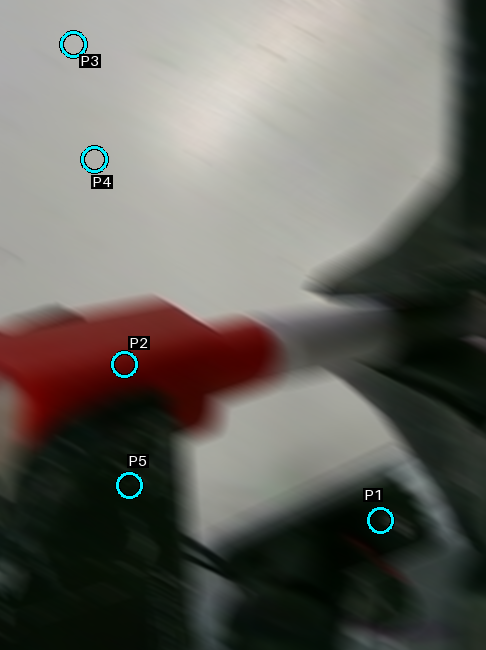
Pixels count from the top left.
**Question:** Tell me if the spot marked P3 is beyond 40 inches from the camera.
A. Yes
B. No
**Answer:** B.

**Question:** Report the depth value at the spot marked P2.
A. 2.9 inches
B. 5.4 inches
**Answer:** A.

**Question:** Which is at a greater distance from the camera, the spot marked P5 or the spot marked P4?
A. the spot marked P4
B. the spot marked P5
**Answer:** A.

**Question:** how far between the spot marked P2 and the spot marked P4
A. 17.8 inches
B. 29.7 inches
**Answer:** A.

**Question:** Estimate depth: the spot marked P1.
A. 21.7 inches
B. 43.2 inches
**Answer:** A.

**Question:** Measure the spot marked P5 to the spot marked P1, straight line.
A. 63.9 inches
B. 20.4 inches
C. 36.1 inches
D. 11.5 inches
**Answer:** B.

